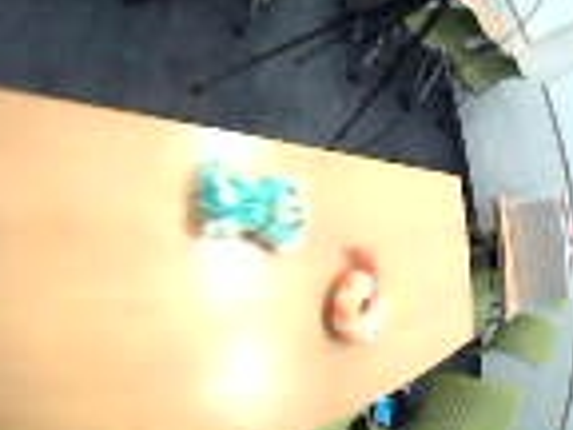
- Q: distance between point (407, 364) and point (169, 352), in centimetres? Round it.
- 50 centimetres.
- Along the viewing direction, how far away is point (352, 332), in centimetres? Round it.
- 45 centimetres.
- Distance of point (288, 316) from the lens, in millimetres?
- 429 millimetres.
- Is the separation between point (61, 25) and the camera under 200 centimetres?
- Yes.
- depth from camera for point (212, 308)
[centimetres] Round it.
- 36 centimetres.
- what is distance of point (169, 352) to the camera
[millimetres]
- 326 millimetres.
